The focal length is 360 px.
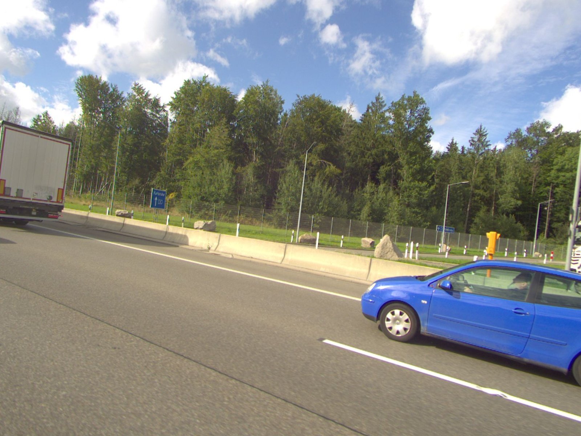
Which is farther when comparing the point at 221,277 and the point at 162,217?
the point at 162,217

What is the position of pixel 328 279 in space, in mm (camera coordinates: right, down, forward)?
(1258, 1959, 11757)

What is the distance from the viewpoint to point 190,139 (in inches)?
2690

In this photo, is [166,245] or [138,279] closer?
[138,279]

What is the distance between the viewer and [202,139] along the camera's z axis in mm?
63518

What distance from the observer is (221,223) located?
42.0 meters

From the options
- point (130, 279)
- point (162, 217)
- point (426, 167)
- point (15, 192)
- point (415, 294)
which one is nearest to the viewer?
point (415, 294)

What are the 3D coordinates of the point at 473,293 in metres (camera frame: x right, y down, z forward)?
(2.60, 1.03, 5.10)

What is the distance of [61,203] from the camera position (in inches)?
561

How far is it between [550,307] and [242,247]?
39.6 feet

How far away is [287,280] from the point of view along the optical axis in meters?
10.4

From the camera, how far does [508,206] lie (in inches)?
3147

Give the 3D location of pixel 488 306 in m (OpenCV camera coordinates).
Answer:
(2.74, 1.18, 4.95)

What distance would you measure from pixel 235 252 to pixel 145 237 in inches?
221

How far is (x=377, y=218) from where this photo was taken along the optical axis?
2117 inches

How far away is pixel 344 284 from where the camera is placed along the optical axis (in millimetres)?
11178

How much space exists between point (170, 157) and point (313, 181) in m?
27.5

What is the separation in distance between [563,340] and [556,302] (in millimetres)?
471

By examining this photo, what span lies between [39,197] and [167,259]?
657 centimetres

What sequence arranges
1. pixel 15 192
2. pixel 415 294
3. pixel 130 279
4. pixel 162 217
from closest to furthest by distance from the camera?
1. pixel 415 294
2. pixel 130 279
3. pixel 15 192
4. pixel 162 217

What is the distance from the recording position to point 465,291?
16.9 feet

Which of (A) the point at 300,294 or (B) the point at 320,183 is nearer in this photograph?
(A) the point at 300,294

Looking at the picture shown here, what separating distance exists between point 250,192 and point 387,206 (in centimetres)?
2075
